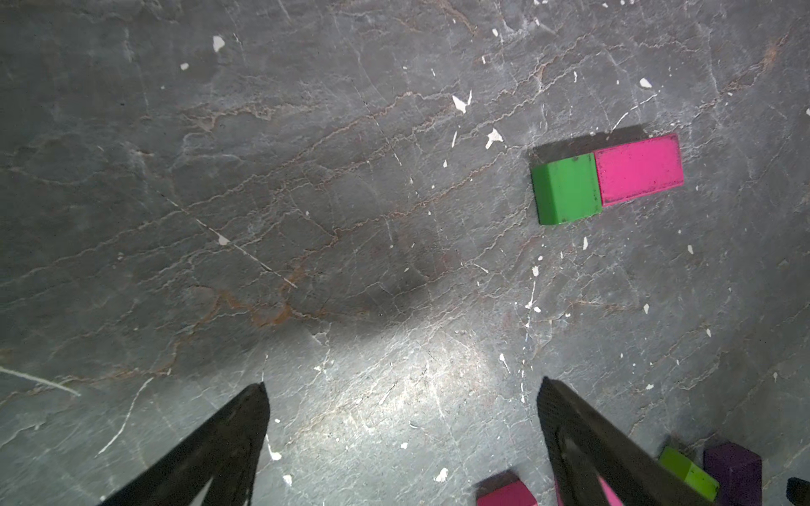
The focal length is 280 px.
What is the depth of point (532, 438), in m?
0.162
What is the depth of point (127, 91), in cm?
11.3
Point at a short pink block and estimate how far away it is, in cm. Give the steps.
Pixel: (639, 169)
Edges: (633, 142), (645, 194)
Apparent span = √((645 − 633)² + (194 − 142)²) = 53 px
True span ≈ 2.8 cm
Distance from the camera = focal length × true span / apparent span = 280 × 2.8 / 53 = 14.8 cm
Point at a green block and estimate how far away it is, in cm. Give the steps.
Pixel: (566, 181)
Edges: (561, 160), (572, 220)
Apparent span = √((572 − 561)² + (220 − 160)²) = 61 px
True span ≈ 2.9 cm
Distance from the camera = focal length × true span / apparent span = 280 × 2.9 / 61 = 13.3 cm
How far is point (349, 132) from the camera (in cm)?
13.4
